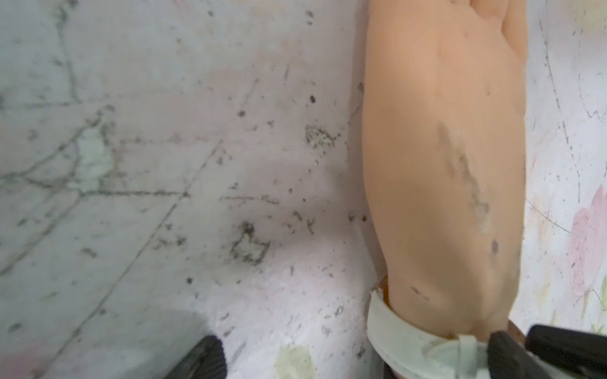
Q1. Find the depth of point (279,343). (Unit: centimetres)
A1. 11.7 centimetres.

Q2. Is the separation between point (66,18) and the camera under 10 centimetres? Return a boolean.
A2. True

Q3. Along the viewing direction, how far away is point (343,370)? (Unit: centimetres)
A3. 13.5 centimetres.

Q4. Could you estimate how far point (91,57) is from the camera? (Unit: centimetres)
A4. 7.6 centimetres.

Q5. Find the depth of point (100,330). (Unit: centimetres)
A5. 9.0 centimetres.

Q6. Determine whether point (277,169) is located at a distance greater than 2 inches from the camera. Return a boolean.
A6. True

